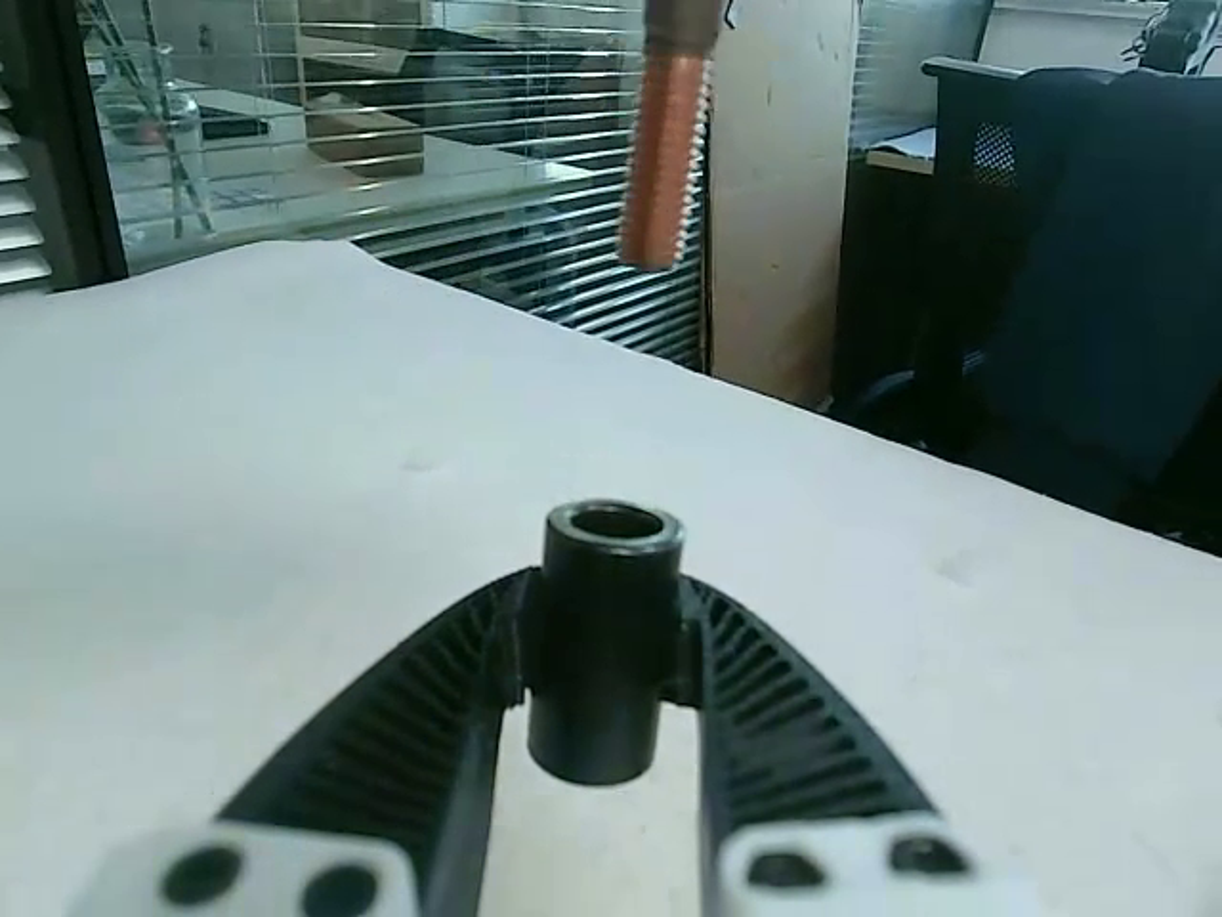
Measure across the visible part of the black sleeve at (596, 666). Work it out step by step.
Real span ≈ 4.1 cm
Edge pixels: (576, 781), (627, 503)
Apparent span = √((627 − 576)² + (781 − 503)²) = 283 px
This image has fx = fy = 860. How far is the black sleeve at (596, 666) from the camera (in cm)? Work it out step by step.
Depth = focal length × real span / apparent span = 860 × 4.1 / 283 = 12.5 cm
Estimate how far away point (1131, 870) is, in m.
0.24
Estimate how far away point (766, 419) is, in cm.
50.8
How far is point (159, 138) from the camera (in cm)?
79.2
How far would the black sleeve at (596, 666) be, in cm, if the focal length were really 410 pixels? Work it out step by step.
Depth = focal length × real span / apparent span = 410 × 4.1 / 283 = 5.9 cm
